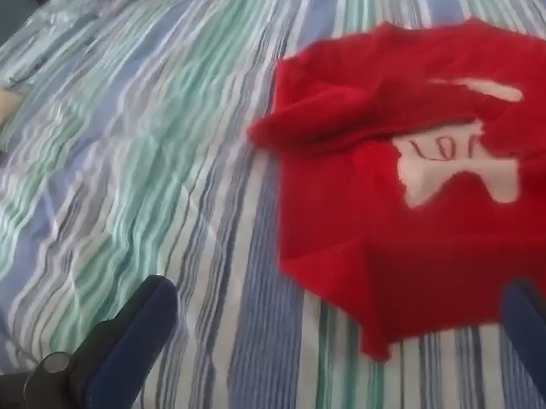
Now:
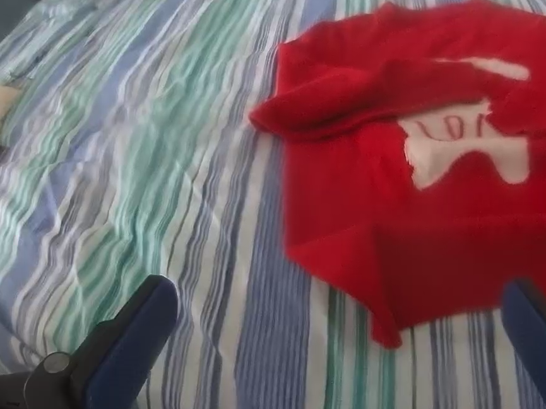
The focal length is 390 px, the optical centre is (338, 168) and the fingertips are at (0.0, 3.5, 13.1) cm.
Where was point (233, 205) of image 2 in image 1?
[229, 219]
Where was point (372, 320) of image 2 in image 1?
[362, 334]
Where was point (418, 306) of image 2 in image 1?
[407, 321]
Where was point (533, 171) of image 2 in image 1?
[523, 191]
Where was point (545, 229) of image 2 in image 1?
[533, 248]
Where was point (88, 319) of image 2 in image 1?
[85, 325]
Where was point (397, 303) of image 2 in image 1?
[387, 317]
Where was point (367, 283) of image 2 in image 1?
[358, 298]
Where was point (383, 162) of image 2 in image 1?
[376, 180]
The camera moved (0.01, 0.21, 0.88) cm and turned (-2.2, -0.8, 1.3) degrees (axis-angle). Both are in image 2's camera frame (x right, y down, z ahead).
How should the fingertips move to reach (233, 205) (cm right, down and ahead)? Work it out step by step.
Same point in image 1: (229, 219)
Lens distortion: small
Corrected for the turn = (229, 219) rotated by (2.2, 0.8, -1.3) degrees = (236, 206)
Shift in x = 236 - 233 = 3 px, too small to triangulate
Depth ≈ 34.3 cm
Right of the camera ≈ -9.5 cm
Down from the camera ≈ 3.4 cm
Offset = (right, down, depth) - fingertips = (-9.5, 3.4, 34.3) - (0.0, 3.5, 13.1) = (-9.5, -0.1, 21.2) cm
Would closing now pinch that exact spot? no
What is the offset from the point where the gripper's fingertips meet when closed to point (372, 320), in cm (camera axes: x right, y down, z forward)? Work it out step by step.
Same point in image 1: (362, 334)
Lens distortion: too large to triangulate
Depth ≈ 24.5 cm
Right of the camera ≈ 2.3 cm
Down from the camera ≈ 10.1 cm
Offset = (right, down, depth) - fingertips = (2.3, 10.1, 24.5) - (0.0, 3.5, 13.1) = (2.3, 6.6, 11.4) cm
Would closing now pinch that exact spot? no
